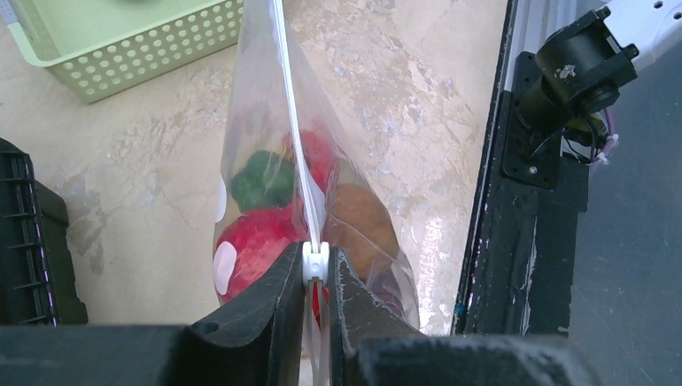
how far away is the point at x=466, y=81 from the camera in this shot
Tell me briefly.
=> Close to 52.0cm.
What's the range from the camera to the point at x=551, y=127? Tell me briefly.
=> Roughly 46.3cm.
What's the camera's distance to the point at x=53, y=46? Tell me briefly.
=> About 45.2cm from the camera.
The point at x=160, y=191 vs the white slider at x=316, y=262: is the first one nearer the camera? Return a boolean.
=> False
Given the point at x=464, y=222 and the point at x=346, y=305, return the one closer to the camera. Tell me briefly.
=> Going with the point at x=346, y=305.
